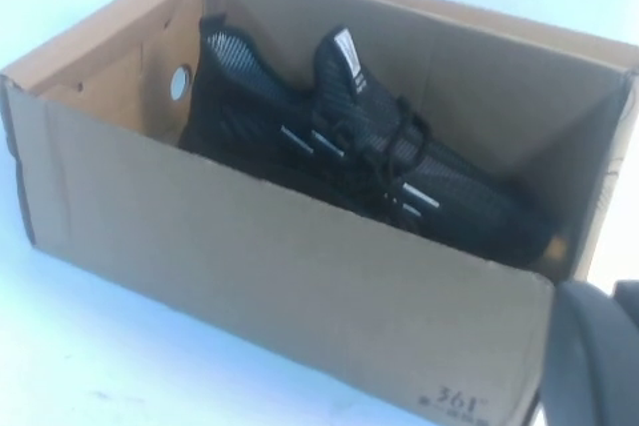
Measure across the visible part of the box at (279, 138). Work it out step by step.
Physical size ≈ 30.8 cm
Opposite edges: (39, 47), (589, 255)
Size in the image = √((589 − 39)² + (255 − 47)²) = 588 px
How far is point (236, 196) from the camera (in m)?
0.385
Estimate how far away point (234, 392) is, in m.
0.431
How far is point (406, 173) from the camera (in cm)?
48.6
